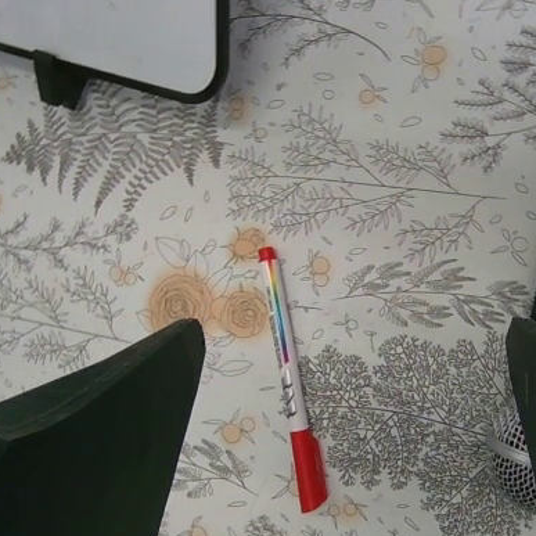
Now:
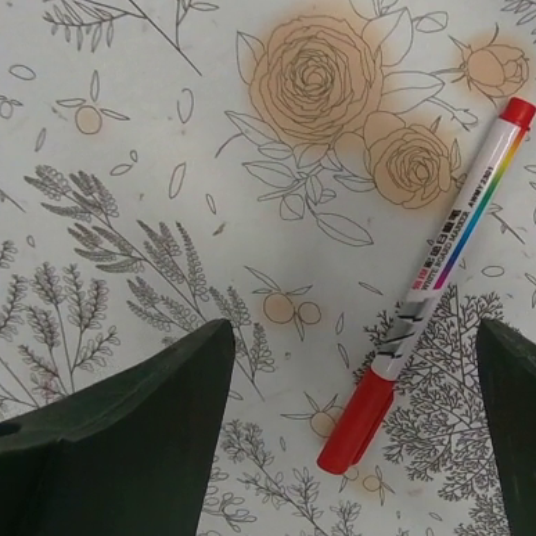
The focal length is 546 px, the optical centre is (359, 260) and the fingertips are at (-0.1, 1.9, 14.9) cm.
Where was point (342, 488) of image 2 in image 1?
[336, 524]
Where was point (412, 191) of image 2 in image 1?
[252, 325]
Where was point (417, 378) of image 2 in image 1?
[325, 422]
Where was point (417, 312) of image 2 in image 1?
[286, 382]
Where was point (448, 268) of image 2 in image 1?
[284, 348]
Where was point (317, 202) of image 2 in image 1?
[215, 363]
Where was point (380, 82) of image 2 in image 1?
[205, 287]
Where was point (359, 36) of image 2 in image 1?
[184, 276]
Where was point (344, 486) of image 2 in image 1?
[336, 523]
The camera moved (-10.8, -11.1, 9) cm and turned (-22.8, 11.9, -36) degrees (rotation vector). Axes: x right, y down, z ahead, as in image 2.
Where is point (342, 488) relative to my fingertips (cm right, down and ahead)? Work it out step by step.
Match in image 1: (336, 524)
Lens distortion: small
With the camera's turn undone = (336, 524) rotated by (22.8, -11.9, 36) degrees = (150, 214)
Parallax in y = 214 - 488 = -274 px
Pixels from centre = 214 - 260 = -46 px
Depth = (focal length × move down - pixels from centre × move ahead) / parallax = (546 × (-11.1) - (-46) × 9) / (-274) = (-6060.6 - (-414)) / (-274) = -5646.6 / (-274) = 20.6 cm
Right of the camera = (x - centre x) × depth / focal length = (342 - 359) × 20.6 / 546 = -0.6 cm
Down from the camera = (y - centre y) × depth / focal length = (488 - 260) × 20.6 / 546 = 8.6 cm
From the fingertips = (right, down, depth) - fingertips = (-0.6, 8.6, 20.6) - (-0.1, 1.9, 14.9) = (-0.5, 6.7, 5.7) cm
Between the fingers? no
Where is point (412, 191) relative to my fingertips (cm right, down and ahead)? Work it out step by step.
Match in image 1: (252, 325)
Lens distortion: small
With the camera's turn undone = (252, 325) rotated by (22.8, -11.9, 36) degrees = (175, -12)
Parallax in x = 175 - 412 = -237 px
Pixels from centre = 175 - 359 = -184 px
Depth = (focal length × move right - pixels from centre × move ahead) / parallax = (546 × (-10.8) - (-184) × 9) / (-237) = (-5896.8 - (-1656)) / (-237) = -4240.8 / (-237) = 17.9 cm
Right of the camera = (x - centre x) × depth / focal length = (412 - 359) × 17.9 / 546 = 1.7 cm
Down from the camera = (y - centre y) × depth / focal length = (191 - 260) × 17.9 / 546 = -2.3 cm
From the fingertips = (right, down, depth) - fingertips = (1.7, -2.3, 17.9) - (-0.1, 1.9, 14.9) = (1.8, -4.2, 3.0) cm
Between the fingers? no
